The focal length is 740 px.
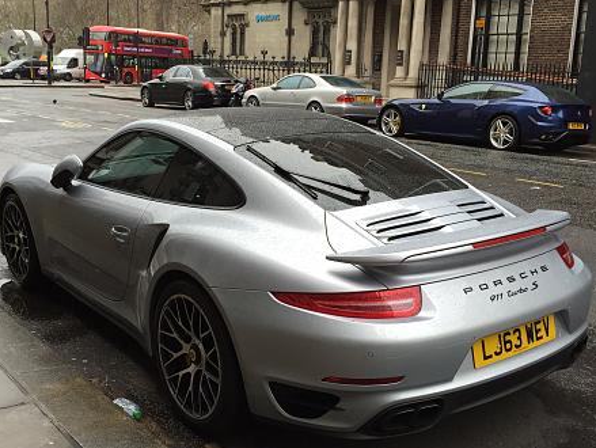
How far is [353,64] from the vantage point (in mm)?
29056

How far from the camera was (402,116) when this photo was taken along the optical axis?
17544 millimetres

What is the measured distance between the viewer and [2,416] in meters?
3.35

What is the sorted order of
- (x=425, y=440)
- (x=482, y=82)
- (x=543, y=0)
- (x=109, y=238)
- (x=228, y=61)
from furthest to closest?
(x=228, y=61) > (x=543, y=0) > (x=482, y=82) > (x=109, y=238) > (x=425, y=440)

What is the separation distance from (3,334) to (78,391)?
3.45ft

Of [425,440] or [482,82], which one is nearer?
[425,440]

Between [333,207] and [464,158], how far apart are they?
11.3m

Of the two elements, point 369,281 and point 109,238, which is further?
point 109,238

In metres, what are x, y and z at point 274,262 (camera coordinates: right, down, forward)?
(-0.09, 0.15, 2.95)

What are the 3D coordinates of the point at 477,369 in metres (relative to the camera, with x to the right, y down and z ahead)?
(0.71, 0.58, 2.92)

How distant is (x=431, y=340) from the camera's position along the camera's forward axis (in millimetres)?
2759

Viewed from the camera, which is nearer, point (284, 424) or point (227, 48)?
point (284, 424)

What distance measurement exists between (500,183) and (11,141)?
948 centimetres

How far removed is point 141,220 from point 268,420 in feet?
4.18

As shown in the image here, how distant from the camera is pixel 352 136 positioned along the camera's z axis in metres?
4.16

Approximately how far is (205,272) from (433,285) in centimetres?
96

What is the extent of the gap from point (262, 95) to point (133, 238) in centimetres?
1841

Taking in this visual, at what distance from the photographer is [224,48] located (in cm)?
4093

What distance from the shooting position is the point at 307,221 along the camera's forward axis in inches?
123

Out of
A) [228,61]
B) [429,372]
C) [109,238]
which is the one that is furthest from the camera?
[228,61]

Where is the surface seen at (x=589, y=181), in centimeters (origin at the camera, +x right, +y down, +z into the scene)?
(461, -68, 1170)

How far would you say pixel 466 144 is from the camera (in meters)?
17.1

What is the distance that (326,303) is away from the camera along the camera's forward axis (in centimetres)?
279
